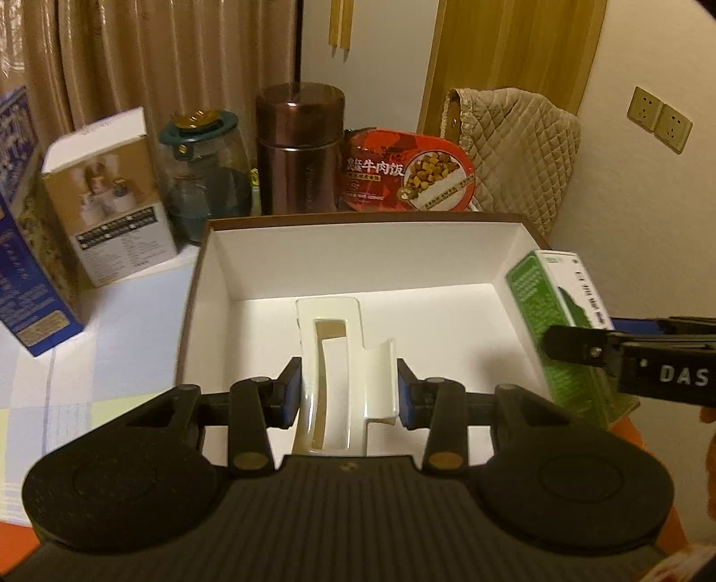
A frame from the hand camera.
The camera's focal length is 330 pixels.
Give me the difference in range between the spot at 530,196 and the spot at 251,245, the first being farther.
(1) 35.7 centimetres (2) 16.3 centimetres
1

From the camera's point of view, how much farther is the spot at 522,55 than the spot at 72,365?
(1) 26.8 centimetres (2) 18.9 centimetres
2

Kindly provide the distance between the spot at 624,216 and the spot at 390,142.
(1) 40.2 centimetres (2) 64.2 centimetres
2

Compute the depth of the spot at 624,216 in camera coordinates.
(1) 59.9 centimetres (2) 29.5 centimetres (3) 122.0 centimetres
1

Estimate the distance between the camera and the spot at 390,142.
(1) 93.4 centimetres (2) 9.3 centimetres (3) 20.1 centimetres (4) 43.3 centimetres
4

